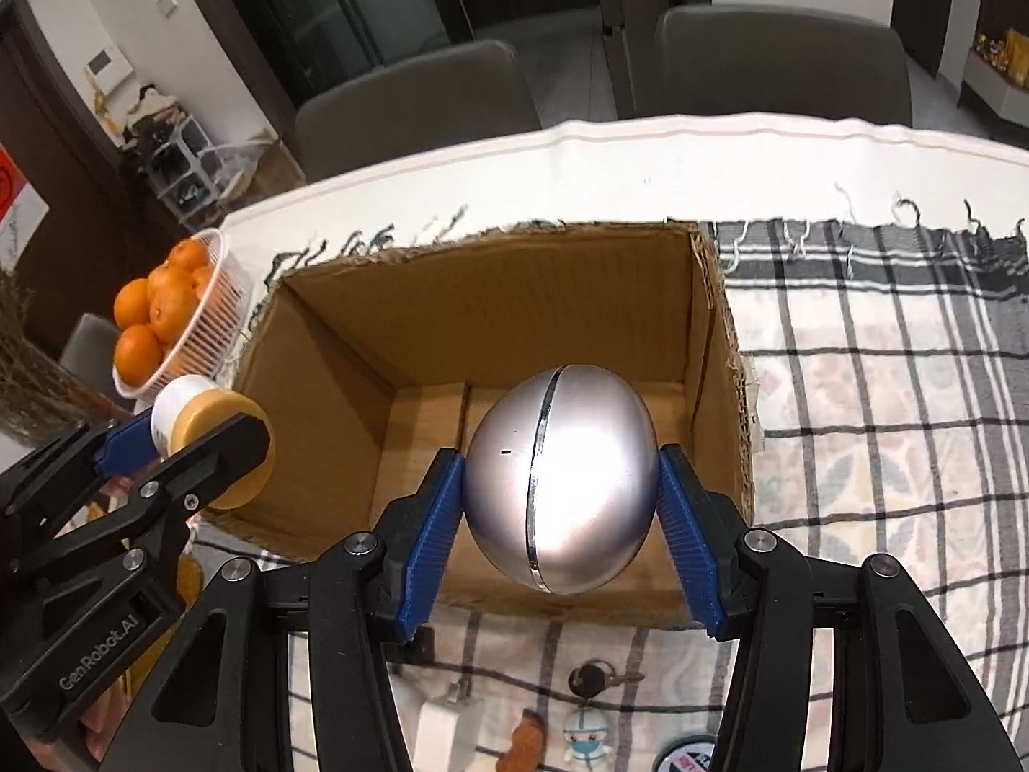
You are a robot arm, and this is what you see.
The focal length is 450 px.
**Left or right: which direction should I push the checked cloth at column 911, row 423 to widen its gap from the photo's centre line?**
right

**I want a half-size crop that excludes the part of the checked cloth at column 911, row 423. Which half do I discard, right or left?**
right

